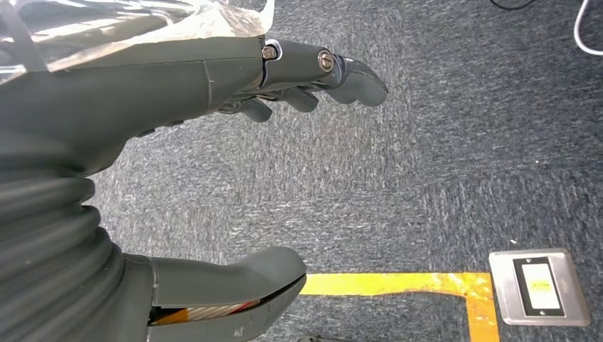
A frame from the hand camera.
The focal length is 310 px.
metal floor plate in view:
yes
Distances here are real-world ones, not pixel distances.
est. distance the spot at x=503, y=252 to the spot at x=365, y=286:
26.4 centimetres
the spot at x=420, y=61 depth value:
74.8 centimetres
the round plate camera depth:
no round plate in view
